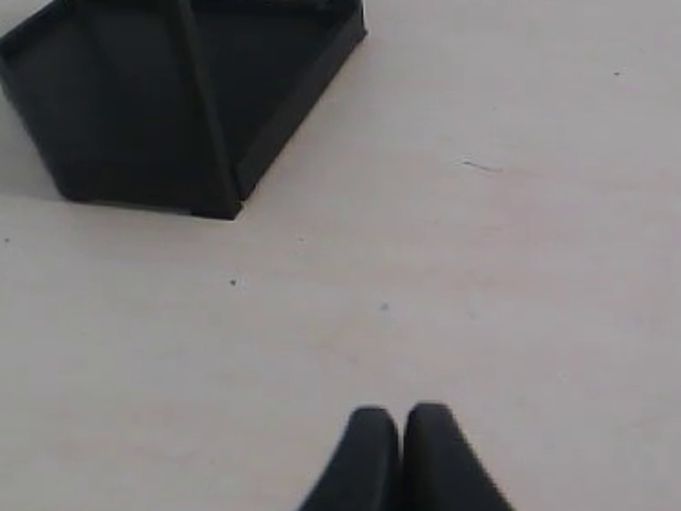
whats closer to the camera point 260,176 or point 11,95
point 260,176
Farther one, the rack at 163,86 or point 103,466?
the rack at 163,86
Of the two, point 670,123 and point 596,451, which is closest to the camera?
point 596,451
Say the depth of point 351,93.
56.8 cm
Can you measure point 534,114 to the rack at 163,86?
23.1 cm
How far back from the lens is point 534,114?
51.8 cm
need distance point 260,176 to point 351,93
10.5 cm
